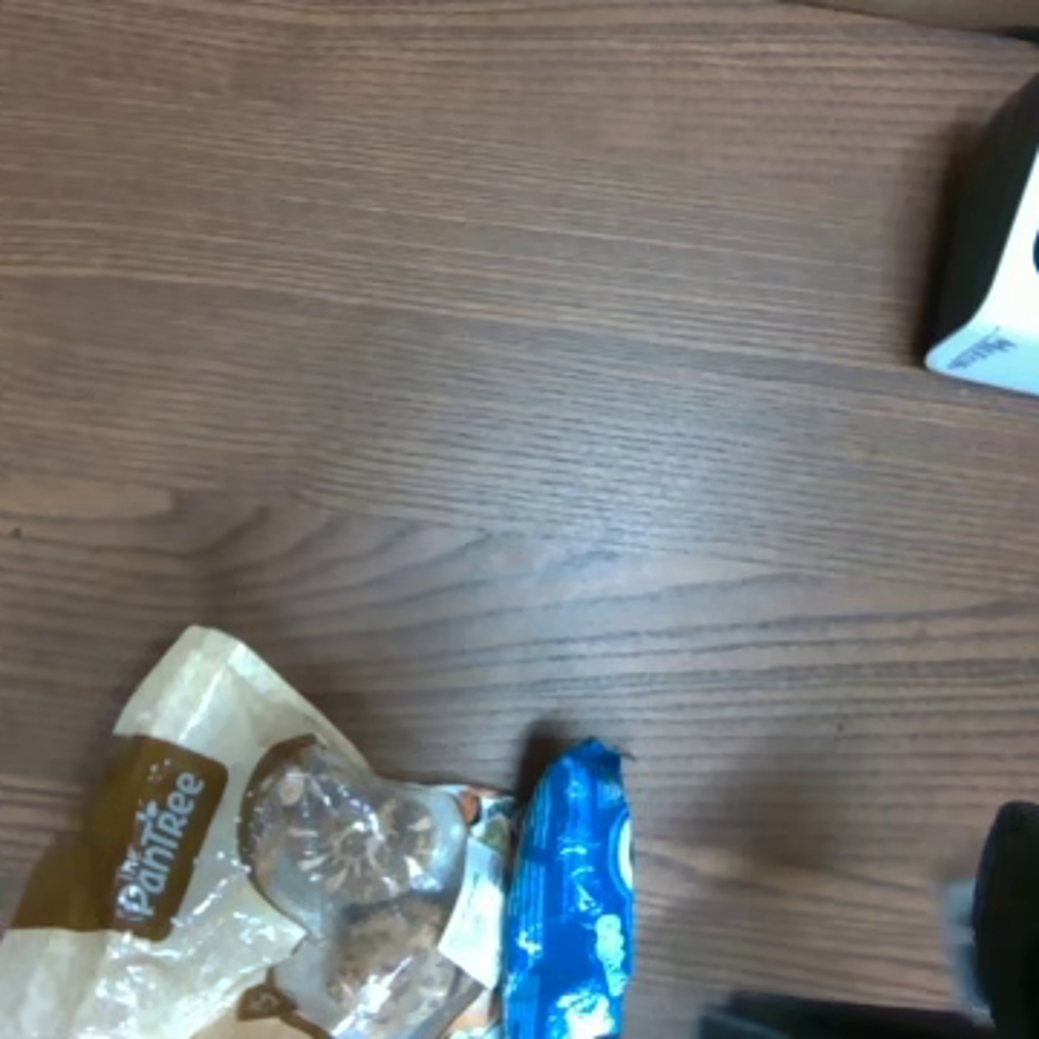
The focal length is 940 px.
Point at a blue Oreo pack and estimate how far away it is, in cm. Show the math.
Position in the image: (570, 890)
Endpoints: (512, 890), (630, 890)
Size in pixels = 630 - 512 = 118 px
Real size: about 4.4 cm
Depth = focal length * real size / size in pixels = 940 * 4.4 / 118 = 35.1 cm
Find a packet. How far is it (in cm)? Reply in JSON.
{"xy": [264, 904], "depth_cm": 34.9}
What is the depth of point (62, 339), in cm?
39.5
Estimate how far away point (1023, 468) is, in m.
0.413
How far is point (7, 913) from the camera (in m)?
0.381
